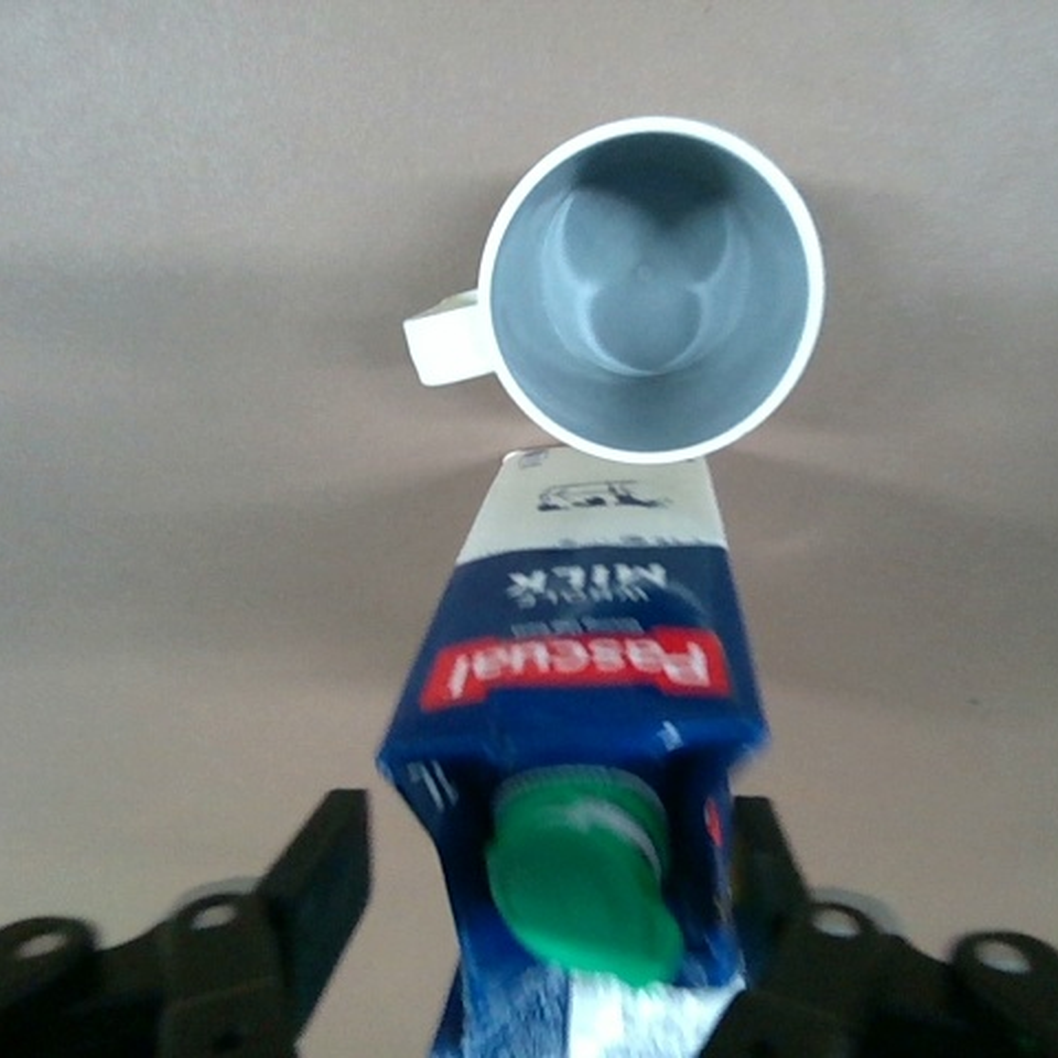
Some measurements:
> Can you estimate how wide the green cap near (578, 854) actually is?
2.9cm
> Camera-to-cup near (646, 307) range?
29.6cm
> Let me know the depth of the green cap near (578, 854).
13.6cm
